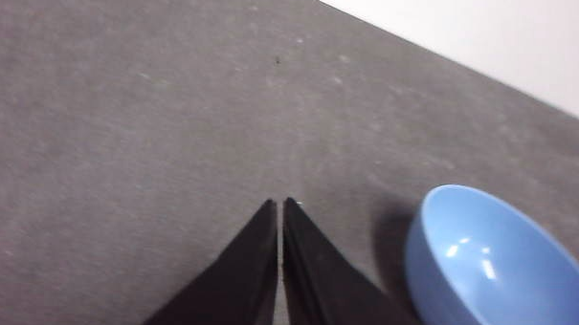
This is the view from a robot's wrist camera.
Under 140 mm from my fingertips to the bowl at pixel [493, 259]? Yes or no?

No.

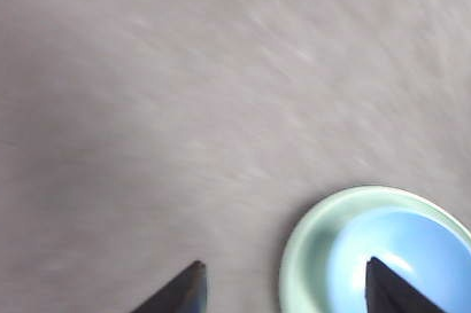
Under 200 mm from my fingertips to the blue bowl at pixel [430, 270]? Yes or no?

No.

